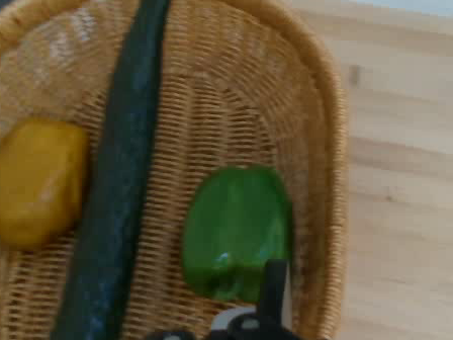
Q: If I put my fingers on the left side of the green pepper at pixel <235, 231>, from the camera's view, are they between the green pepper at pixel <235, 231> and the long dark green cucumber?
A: yes
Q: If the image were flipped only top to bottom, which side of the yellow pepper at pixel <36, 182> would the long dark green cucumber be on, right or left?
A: right
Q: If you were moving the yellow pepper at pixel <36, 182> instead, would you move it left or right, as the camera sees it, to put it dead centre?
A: right
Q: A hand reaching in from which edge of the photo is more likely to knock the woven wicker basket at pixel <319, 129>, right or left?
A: right
